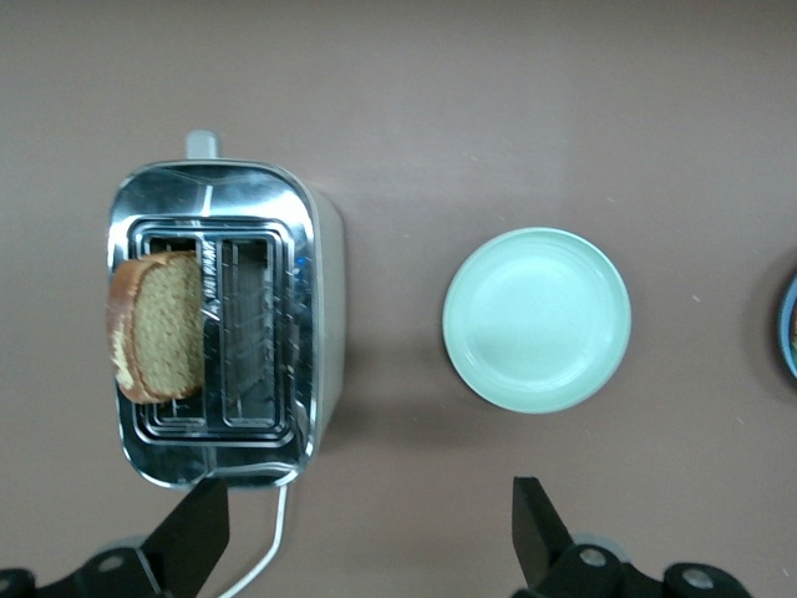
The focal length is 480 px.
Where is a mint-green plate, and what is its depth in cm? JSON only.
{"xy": [538, 305], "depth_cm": 52.9}
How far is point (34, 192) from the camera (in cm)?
51.7
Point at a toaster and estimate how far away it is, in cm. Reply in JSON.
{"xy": [264, 236], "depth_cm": 34.2}
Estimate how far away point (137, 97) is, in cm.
50.6
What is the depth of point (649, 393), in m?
0.546
